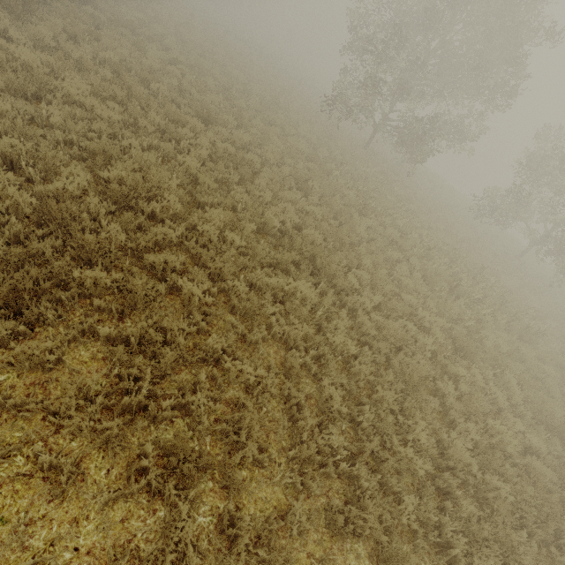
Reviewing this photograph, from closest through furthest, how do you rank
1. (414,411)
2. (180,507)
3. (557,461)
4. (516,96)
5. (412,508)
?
1. (180,507)
2. (412,508)
3. (414,411)
4. (557,461)
5. (516,96)

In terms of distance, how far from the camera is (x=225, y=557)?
9.29ft

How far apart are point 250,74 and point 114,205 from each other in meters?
20.4

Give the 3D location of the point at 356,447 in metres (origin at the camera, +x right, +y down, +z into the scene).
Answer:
(1.22, 2.73, 4.68)

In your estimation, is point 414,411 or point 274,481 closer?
point 274,481

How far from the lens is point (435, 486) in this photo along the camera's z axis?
16.1ft

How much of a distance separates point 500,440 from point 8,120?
39.5 ft

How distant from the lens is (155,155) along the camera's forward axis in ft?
23.7

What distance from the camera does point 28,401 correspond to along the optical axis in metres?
3.10

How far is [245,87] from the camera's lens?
55.8 ft

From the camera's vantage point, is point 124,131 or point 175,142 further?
point 175,142

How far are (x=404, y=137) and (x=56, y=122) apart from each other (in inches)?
763

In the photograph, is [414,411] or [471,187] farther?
[471,187]

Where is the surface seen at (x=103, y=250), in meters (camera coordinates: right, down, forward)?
(-3.03, -0.55, 4.78)

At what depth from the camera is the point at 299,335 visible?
5465 mm

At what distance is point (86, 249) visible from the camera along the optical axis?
4406 millimetres

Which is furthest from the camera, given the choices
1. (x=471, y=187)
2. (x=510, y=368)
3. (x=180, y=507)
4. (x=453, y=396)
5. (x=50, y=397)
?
(x=471, y=187)

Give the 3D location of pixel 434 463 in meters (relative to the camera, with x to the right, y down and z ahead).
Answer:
(2.75, 3.26, 5.11)

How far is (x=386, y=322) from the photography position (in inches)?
263

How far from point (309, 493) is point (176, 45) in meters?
21.7

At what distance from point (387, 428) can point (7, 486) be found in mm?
5094

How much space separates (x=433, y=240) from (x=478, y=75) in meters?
11.1
